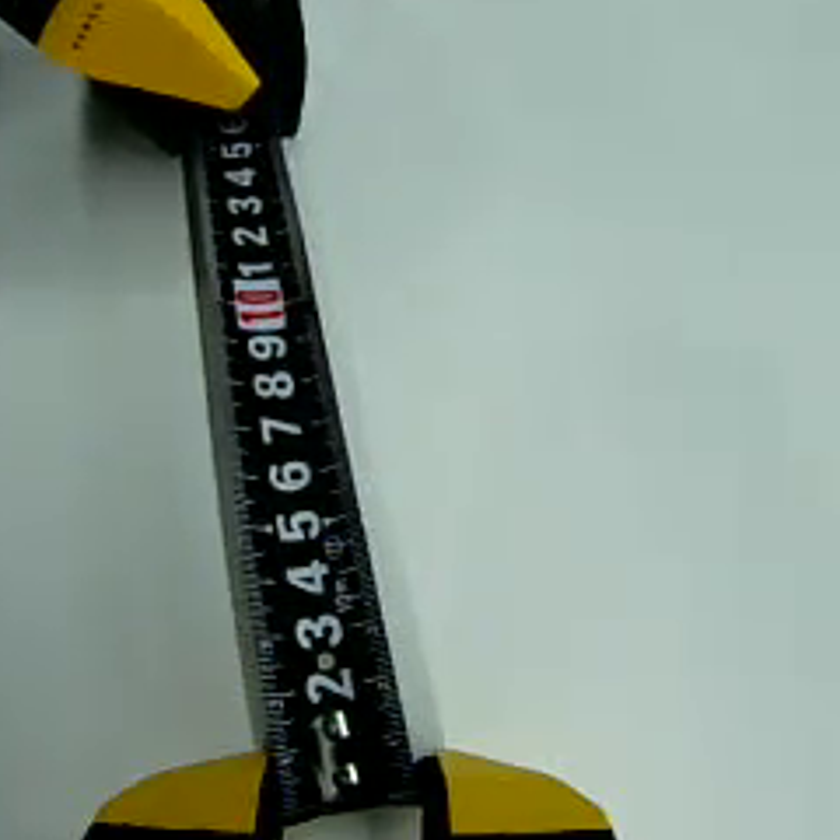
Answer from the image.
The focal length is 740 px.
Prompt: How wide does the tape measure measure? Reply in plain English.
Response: The tape measure is roughly 22 mm across.

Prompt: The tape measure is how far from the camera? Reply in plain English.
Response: The tape measure sits 117 mm from the camera.

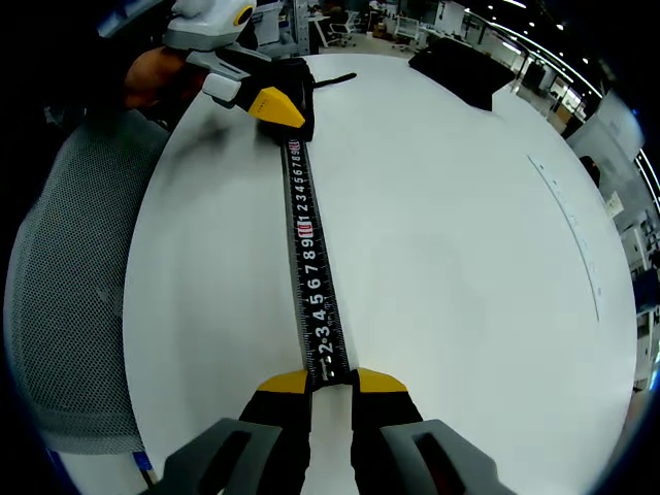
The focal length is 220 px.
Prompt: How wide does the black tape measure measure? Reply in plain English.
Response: The black tape measure is roughly 23 mm across.

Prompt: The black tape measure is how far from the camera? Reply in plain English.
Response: The black tape measure sits 119 mm from the camera.

